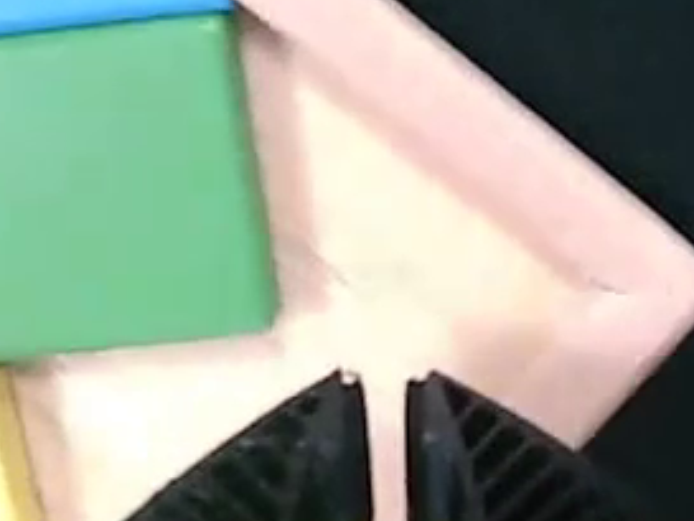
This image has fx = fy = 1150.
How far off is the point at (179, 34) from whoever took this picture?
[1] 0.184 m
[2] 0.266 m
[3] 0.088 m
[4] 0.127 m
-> [4]
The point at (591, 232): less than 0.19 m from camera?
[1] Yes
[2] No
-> [1]
